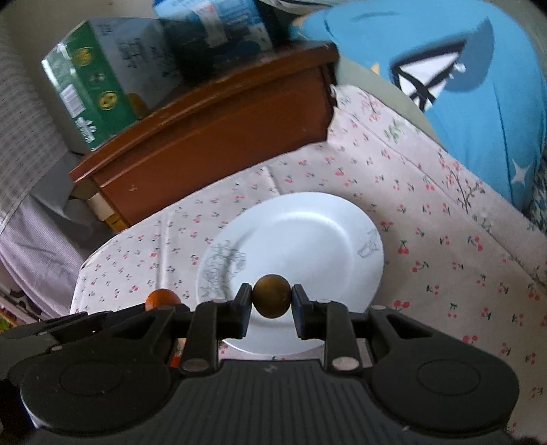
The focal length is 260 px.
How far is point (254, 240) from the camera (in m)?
0.309
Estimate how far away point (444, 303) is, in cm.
17.7
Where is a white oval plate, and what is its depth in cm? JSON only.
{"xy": [320, 241], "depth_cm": 27.4}
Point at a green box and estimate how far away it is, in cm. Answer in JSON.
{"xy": [112, 70], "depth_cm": 25.8}
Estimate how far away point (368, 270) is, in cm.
22.1
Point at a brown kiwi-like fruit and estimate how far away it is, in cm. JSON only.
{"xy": [272, 294], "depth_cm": 13.1}
